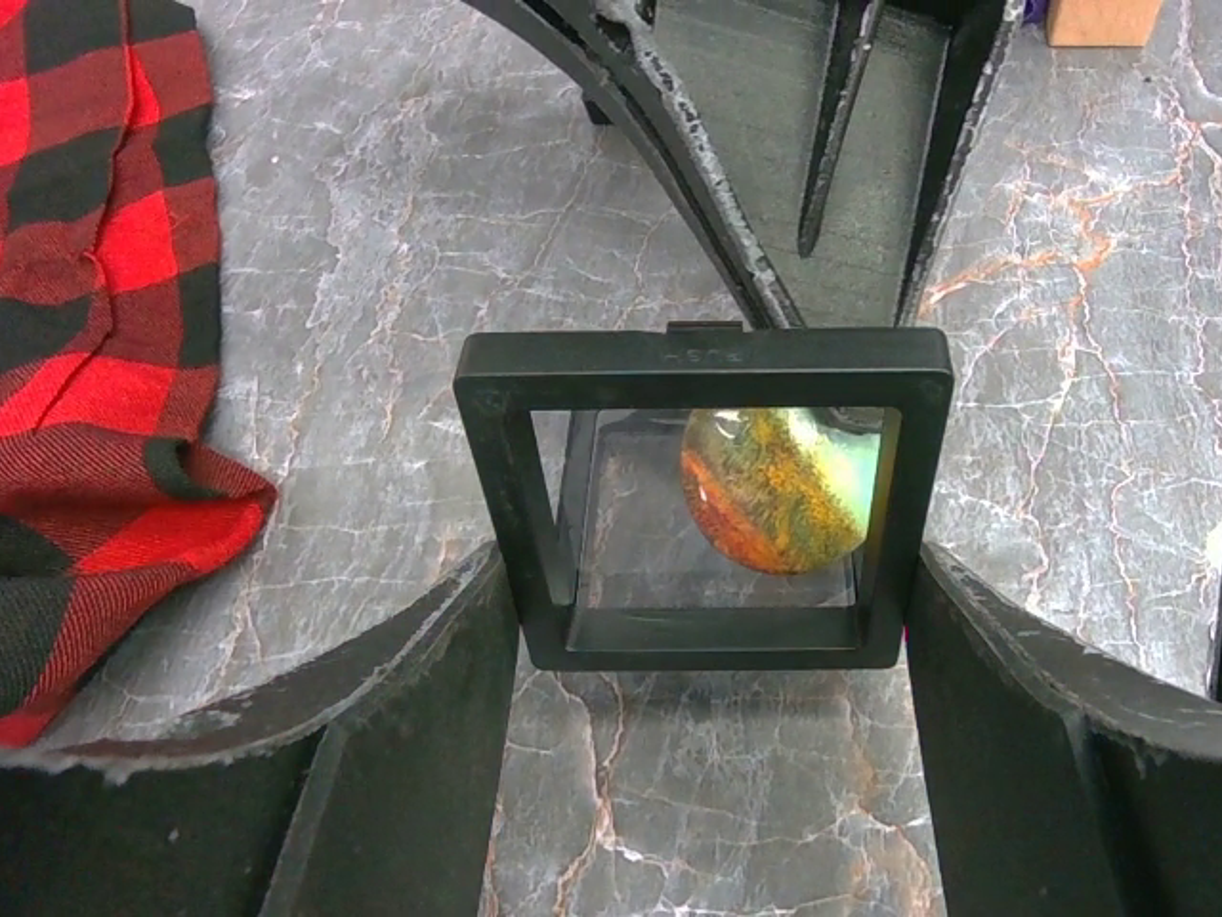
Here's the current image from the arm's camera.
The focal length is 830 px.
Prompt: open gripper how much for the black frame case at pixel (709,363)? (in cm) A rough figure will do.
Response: Best guess: 7 centimetres.

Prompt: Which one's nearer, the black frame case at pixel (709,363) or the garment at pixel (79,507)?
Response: The black frame case is in front.

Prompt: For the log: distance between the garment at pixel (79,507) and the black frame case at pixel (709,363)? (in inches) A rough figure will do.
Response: About 7 inches apart.

